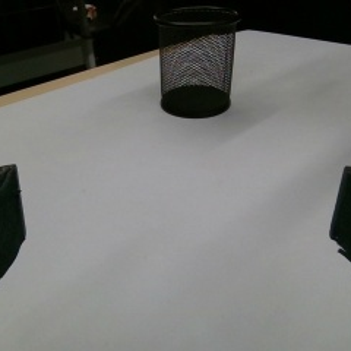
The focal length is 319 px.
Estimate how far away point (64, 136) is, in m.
0.341
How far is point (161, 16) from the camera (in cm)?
33.3
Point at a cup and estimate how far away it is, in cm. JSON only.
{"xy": [196, 62], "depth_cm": 32.3}
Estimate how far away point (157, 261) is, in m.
0.203
